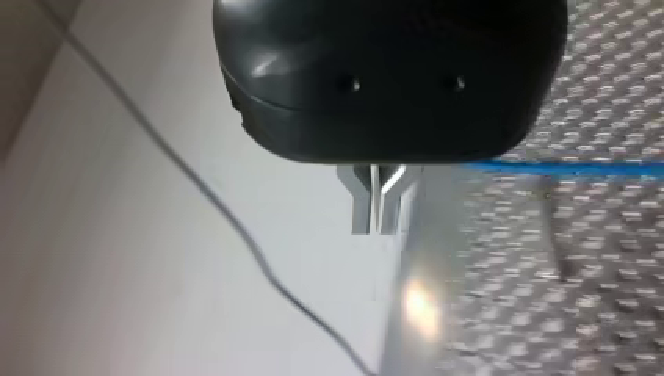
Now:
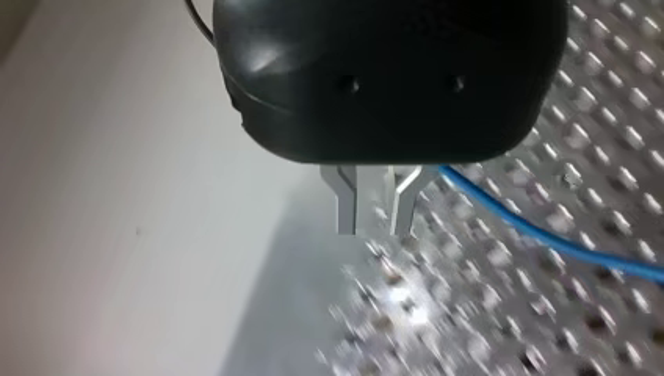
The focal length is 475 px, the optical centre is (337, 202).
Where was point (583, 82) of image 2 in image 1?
out of view
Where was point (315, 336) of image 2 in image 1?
out of view
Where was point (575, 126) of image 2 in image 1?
out of view
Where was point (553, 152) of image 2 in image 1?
out of view
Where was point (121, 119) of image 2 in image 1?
[214, 337]
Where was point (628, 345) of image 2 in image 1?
out of view
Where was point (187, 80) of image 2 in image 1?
[267, 309]
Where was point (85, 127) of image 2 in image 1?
[182, 337]
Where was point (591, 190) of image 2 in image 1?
out of view
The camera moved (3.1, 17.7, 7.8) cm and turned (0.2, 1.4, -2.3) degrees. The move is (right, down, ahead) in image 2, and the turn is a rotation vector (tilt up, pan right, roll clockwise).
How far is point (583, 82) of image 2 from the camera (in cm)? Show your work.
In image 1: out of view, so can't triangulate
Depth ≈ 21.8 cm
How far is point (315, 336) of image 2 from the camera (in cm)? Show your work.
In image 1: out of view, so can't triangulate
Depth ≈ 21.9 cm
